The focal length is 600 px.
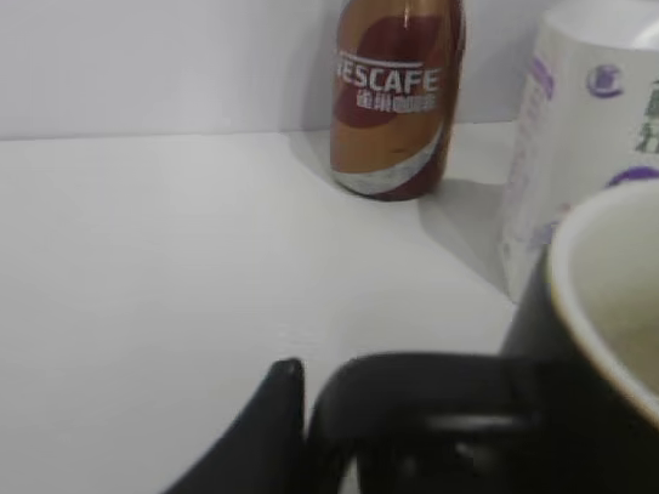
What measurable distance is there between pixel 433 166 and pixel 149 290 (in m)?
0.137

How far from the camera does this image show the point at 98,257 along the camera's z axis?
230 mm

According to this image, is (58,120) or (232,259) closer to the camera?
(232,259)

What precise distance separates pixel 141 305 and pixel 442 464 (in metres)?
0.151

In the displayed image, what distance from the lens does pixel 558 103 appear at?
7.28 inches

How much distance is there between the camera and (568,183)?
0.190 metres

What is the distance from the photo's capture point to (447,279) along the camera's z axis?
22.8cm

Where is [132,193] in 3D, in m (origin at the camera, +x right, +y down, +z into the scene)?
(-0.091, -0.025, 0.274)

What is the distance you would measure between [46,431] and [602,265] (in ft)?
0.469

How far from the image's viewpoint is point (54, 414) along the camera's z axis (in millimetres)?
165

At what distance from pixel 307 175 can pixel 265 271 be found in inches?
3.33

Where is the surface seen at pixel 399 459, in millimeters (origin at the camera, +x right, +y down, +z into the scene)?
(9, 28, 80)

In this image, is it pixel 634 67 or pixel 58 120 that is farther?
pixel 58 120

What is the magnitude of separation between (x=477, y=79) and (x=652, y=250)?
0.259 metres

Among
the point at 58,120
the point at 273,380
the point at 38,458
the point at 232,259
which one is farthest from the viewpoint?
the point at 58,120

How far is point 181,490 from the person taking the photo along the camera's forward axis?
0.074 m

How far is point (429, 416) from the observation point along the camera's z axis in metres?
0.077

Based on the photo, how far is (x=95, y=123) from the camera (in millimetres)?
318

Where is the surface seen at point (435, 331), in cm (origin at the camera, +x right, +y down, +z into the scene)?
(3.5, 2.9, 20.2)

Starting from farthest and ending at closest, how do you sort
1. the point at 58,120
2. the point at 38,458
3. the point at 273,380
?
the point at 58,120 → the point at 38,458 → the point at 273,380

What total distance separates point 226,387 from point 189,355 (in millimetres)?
19

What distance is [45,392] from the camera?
6.76 inches

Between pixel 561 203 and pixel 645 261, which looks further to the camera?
pixel 561 203
